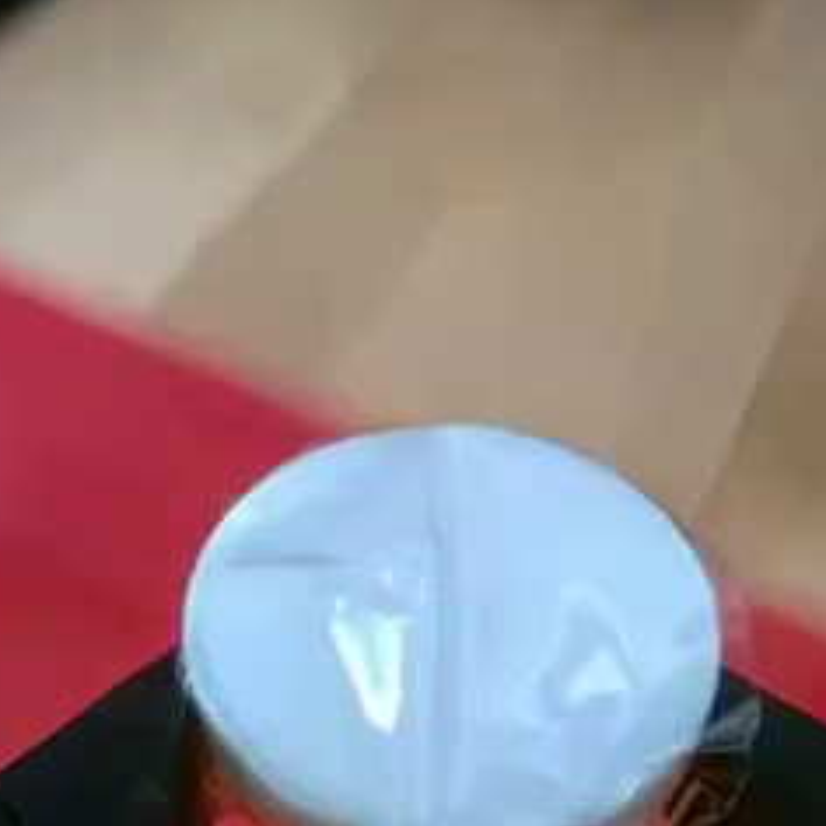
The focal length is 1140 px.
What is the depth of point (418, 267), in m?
0.293
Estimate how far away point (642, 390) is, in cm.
27.7
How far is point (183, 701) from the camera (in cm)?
9.5
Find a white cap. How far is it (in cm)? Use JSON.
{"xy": [449, 624], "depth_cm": 9.6}
